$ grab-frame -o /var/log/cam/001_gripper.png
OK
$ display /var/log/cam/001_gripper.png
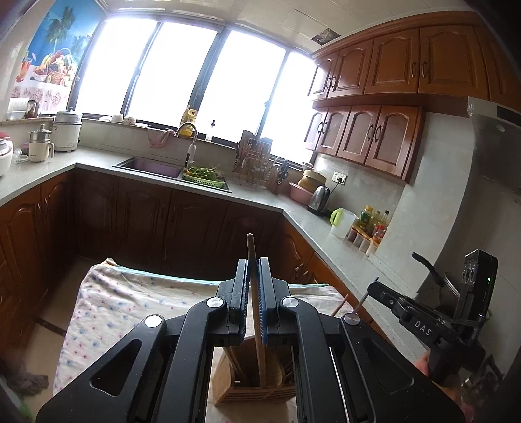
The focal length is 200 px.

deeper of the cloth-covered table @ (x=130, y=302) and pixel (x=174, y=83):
pixel (x=174, y=83)
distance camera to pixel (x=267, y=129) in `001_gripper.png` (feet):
6.1
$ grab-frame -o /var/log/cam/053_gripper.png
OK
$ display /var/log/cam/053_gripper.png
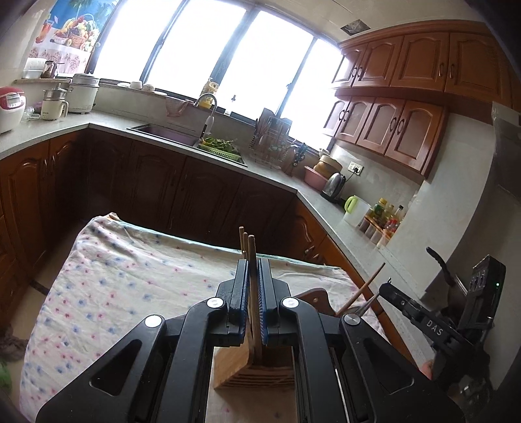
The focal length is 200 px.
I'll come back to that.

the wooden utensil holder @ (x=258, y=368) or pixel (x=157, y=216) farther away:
pixel (x=157, y=216)
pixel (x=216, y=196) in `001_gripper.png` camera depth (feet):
3.9
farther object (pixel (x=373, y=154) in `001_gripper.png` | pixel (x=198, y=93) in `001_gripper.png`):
pixel (x=198, y=93) in `001_gripper.png`
